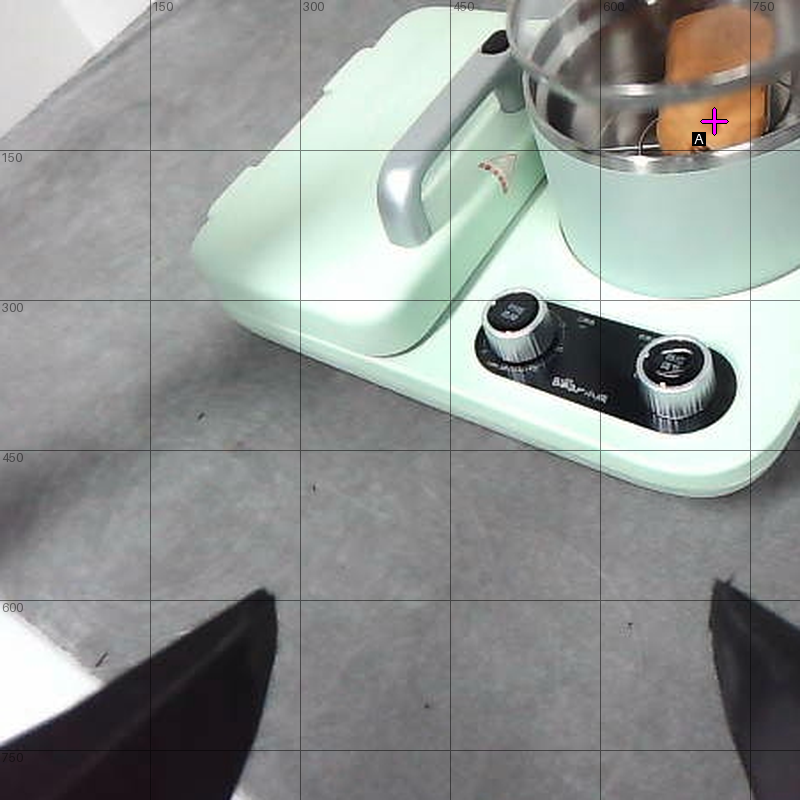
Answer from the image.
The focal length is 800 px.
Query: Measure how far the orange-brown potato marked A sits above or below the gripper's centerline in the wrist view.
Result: Move 68 mm up.
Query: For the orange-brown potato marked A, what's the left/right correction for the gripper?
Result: About 98 mm right.
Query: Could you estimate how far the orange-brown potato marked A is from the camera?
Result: It's about 356 mm away.
